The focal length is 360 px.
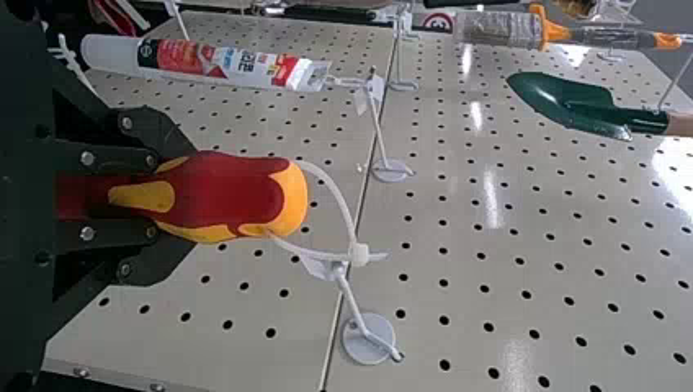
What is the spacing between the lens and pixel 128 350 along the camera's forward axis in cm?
21.4

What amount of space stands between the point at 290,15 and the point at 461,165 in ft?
0.864

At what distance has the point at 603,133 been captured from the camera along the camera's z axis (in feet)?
0.801

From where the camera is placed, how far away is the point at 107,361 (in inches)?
8.24

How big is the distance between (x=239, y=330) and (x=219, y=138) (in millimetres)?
216

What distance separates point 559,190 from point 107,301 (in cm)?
37.6

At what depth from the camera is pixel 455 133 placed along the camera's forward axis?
0.388 metres

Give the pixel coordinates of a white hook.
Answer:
[353, 304]

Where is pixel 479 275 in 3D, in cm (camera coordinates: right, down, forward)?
(9.3, 5.9, 25.9)

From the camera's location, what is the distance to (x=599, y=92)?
0.274 meters

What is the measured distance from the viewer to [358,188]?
322 mm

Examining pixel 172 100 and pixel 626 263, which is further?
pixel 172 100

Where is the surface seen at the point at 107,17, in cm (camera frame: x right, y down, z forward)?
(-29.5, -21.4, 42.4)

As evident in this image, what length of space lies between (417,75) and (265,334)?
0.390 metres

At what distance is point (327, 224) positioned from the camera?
0.291 meters

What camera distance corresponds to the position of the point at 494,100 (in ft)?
1.449

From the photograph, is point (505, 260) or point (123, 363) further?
point (505, 260)

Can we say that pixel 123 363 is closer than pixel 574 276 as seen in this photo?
Yes
